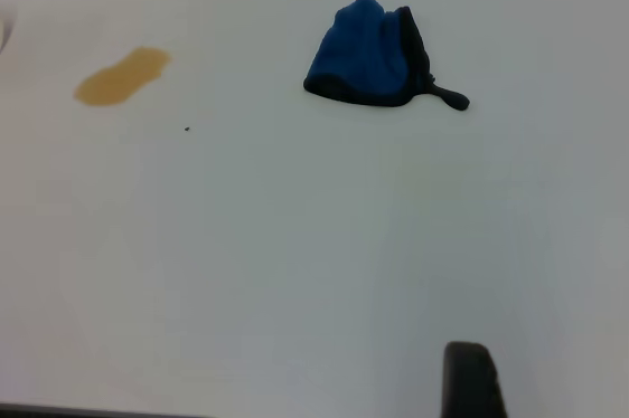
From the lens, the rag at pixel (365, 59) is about 623mm away.
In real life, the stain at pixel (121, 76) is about 90mm long.
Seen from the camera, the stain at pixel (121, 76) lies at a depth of 633mm.
